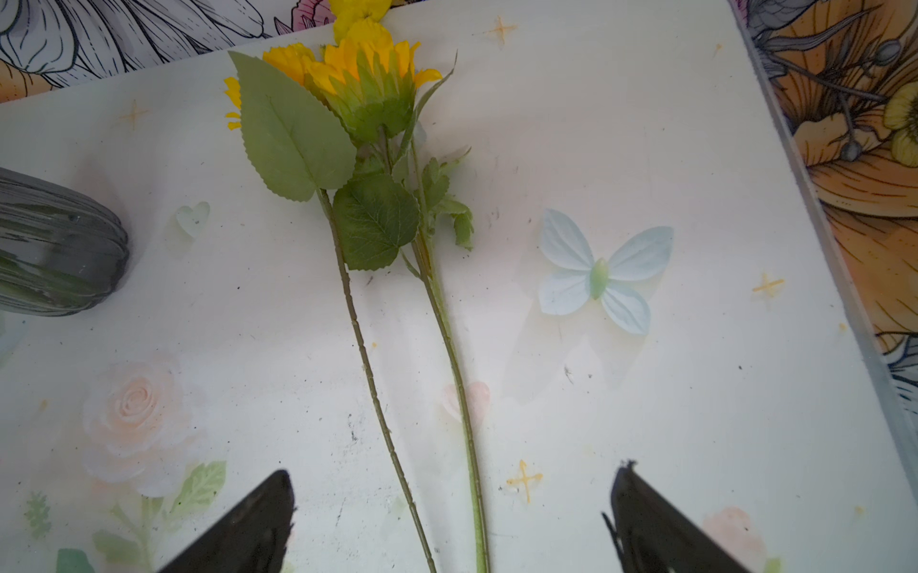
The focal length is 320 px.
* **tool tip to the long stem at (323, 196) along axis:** 7.1 inches
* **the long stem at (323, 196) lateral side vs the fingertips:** left
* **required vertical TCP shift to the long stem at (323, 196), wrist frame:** up 1.8 inches
